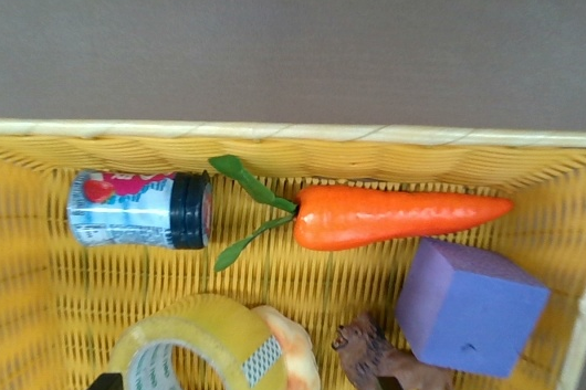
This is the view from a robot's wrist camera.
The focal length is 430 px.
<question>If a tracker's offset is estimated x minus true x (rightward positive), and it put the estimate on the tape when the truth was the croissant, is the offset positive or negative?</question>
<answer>negative</answer>
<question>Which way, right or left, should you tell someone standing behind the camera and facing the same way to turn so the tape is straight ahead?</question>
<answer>left</answer>
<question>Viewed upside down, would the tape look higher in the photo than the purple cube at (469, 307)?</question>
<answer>yes</answer>
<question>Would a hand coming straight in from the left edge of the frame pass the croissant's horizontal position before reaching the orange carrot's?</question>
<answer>yes</answer>
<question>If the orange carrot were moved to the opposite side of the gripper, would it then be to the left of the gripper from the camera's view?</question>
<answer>yes</answer>
